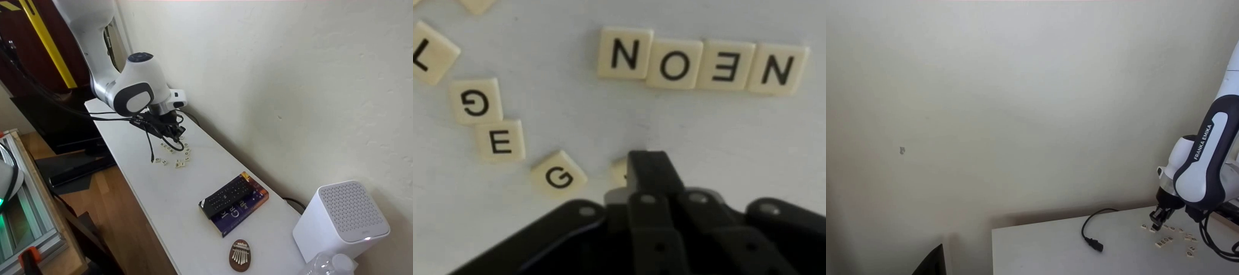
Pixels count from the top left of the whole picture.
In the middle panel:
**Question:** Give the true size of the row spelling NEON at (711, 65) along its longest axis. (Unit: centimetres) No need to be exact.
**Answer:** 8 cm

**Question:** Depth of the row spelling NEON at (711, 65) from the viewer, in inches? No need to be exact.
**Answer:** 6 in

